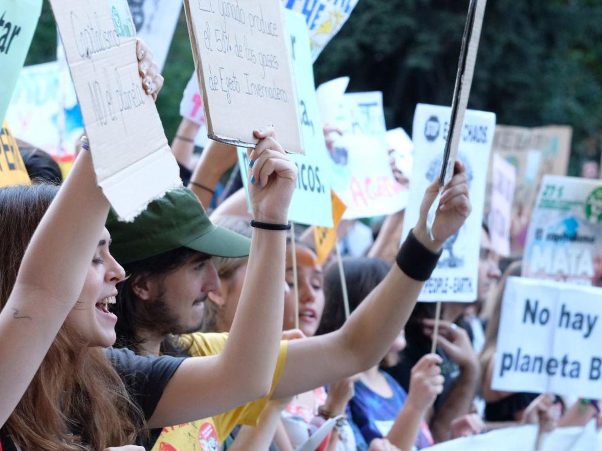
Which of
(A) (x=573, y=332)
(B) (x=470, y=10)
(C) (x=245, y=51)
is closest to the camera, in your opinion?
(C) (x=245, y=51)

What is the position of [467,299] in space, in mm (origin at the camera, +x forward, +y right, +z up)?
(3419, 581, -258)

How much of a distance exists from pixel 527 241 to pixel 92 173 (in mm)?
3398

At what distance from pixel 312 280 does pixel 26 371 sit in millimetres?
1882

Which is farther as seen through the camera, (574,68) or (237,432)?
(574,68)

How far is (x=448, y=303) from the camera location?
413cm

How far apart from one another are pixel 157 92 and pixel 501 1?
45.1ft

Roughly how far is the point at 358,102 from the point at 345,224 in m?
0.68

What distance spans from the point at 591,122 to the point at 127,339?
14701 mm

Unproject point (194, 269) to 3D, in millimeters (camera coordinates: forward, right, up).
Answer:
(2329, -254, -104)

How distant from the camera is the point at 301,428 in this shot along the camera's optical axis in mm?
2910

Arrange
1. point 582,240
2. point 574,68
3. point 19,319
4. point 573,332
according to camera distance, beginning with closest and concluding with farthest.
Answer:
point 19,319
point 573,332
point 582,240
point 574,68

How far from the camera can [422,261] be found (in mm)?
2563

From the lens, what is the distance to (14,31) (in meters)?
2.41

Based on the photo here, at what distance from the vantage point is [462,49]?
7.92ft

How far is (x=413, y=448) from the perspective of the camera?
3.23 m

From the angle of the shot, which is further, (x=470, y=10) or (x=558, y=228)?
(x=558, y=228)

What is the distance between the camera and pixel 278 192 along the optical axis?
1.95 metres

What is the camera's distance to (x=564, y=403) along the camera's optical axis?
4.86 m

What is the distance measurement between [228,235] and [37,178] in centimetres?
54

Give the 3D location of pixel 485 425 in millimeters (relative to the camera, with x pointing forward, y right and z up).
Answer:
(4166, 785, -851)

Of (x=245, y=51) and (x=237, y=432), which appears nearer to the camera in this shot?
(x=245, y=51)

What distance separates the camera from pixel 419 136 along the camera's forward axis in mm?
3302
